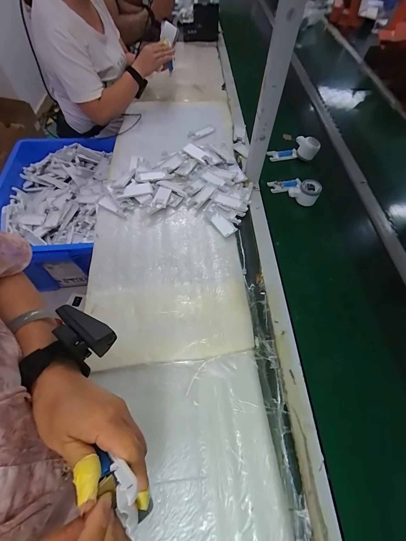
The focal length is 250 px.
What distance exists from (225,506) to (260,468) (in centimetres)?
7.5

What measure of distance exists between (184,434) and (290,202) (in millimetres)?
643

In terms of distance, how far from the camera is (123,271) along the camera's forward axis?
1.888 feet

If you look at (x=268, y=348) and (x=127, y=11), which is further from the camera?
(x=127, y=11)

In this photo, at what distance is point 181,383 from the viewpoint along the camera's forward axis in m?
0.47

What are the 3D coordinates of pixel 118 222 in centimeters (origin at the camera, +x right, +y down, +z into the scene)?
(-22.0, -12.5, 64.8)

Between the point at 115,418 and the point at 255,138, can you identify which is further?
the point at 255,138

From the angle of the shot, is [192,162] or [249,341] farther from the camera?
[192,162]

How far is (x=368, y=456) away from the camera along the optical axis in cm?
47.7

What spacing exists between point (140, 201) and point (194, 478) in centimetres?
61.0

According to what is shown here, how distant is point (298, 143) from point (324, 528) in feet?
3.03

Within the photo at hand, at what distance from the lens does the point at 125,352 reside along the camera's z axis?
0.48 m

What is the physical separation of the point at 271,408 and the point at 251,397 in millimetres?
39

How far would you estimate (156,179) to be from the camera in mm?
707

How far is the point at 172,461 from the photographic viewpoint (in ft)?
1.34

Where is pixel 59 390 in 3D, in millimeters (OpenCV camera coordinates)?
(-136, 114, 235)

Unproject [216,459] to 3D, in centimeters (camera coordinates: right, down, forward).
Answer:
(2.2, 31.3, 41.1)

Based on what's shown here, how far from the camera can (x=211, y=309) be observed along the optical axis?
0.53m

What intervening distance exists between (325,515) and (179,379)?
29.9 centimetres

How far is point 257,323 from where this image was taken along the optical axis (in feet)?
1.75

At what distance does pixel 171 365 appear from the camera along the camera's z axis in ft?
1.57

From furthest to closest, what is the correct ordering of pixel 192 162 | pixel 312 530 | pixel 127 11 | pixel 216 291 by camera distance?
pixel 127 11 → pixel 192 162 → pixel 216 291 → pixel 312 530

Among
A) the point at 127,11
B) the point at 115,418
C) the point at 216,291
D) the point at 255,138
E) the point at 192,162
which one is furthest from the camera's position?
the point at 127,11
